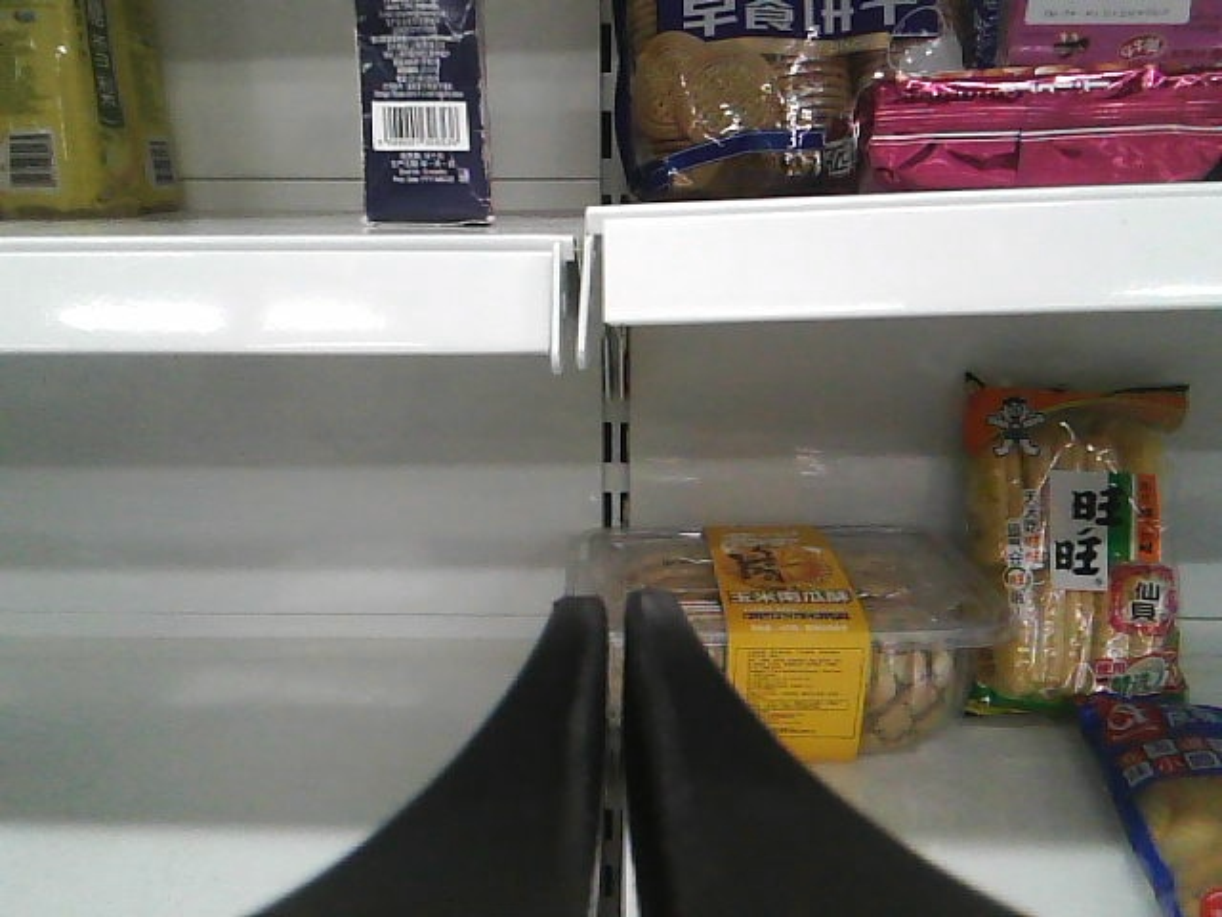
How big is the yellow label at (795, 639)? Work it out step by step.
Real span ~ 14.8 cm
Opposite edges: (778, 527), (814, 759)
Span in pixels = sqrt((814 - 778)**2 + (759 - 527)**2) = 235 px
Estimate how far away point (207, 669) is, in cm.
64.0
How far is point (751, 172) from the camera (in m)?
0.485
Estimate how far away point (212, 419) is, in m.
0.641
